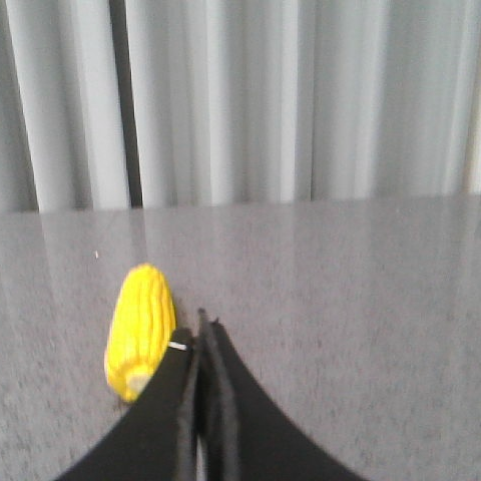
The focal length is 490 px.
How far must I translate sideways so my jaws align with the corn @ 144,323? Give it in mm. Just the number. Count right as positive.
-38

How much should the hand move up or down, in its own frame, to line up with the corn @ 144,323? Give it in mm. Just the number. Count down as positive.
118

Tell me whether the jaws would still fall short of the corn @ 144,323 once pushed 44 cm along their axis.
no

